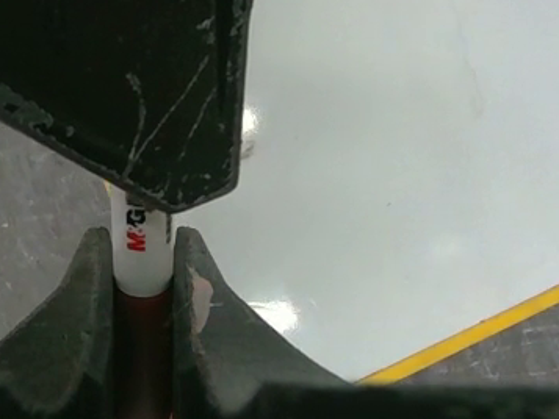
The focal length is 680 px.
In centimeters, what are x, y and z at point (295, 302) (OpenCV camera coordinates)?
(0.4, 3.2, 24.4)

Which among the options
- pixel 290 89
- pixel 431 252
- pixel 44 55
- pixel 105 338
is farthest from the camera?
pixel 431 252

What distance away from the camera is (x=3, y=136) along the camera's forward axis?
0.474 metres

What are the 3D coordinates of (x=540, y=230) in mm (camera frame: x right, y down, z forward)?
(95, 7, 276)

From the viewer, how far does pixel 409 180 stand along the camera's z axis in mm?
255

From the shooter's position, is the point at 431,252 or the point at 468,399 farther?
the point at 431,252

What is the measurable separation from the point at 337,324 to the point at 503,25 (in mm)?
124

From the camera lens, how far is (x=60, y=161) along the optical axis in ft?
1.531

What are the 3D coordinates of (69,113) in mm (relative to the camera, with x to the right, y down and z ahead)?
(-23, -11, 71)

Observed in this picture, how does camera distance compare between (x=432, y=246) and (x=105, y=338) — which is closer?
(x=105, y=338)

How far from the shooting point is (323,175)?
0.796 ft

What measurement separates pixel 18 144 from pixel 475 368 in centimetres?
33.6

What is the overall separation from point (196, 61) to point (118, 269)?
0.043 m

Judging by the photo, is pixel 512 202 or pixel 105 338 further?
pixel 512 202

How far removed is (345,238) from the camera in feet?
0.814

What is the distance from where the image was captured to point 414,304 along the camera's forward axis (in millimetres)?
260

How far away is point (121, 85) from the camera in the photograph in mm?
74

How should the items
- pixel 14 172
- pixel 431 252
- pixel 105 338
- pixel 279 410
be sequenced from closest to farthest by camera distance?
pixel 279 410 < pixel 105 338 < pixel 431 252 < pixel 14 172

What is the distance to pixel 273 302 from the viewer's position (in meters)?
0.241

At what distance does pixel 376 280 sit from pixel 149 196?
0.582 feet

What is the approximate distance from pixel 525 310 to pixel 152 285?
20.4 centimetres

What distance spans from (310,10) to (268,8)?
0.015 metres

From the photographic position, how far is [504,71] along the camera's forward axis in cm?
26.3
